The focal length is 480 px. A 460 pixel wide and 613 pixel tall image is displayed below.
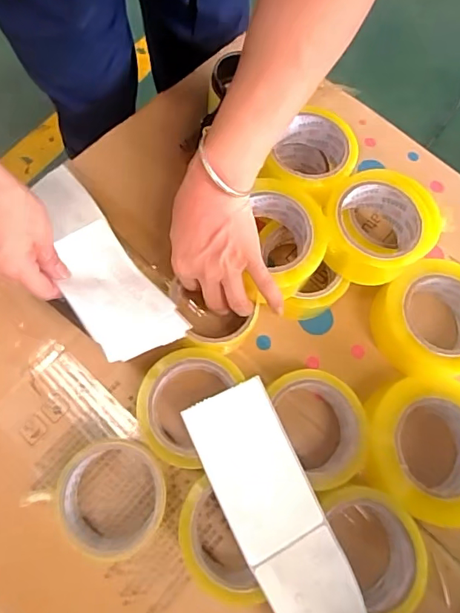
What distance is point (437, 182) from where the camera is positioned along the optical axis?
597 mm

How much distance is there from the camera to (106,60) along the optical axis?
1.882 feet

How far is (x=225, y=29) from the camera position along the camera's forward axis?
67.1cm

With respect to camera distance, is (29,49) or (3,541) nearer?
(3,541)

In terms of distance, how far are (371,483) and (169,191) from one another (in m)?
0.374

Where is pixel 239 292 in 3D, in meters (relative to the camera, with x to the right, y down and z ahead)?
(0.008, -0.015, 0.433)

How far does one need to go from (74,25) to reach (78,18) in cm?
1.0

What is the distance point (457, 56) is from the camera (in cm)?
135.6

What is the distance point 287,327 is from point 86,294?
218 mm

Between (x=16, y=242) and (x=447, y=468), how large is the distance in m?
0.461

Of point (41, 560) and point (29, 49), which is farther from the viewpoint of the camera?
point (29, 49)

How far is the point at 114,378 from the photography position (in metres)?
0.506

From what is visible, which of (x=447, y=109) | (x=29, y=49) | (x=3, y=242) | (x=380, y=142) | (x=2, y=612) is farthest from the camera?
(x=447, y=109)

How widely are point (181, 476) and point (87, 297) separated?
0.193m

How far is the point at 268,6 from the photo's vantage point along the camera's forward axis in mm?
326

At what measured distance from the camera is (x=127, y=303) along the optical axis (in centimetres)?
45.7

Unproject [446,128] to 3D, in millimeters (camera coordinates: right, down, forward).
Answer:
(576, -479, 1249)

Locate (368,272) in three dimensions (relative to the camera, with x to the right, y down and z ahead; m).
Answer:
(0.139, -0.036, 0.491)

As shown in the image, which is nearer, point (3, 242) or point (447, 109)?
point (3, 242)

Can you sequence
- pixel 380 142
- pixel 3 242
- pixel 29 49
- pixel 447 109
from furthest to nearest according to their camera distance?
pixel 447 109 → pixel 380 142 → pixel 29 49 → pixel 3 242

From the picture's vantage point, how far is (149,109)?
0.602 metres

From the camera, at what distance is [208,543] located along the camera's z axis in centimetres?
47.8

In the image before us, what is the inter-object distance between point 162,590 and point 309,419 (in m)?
0.201
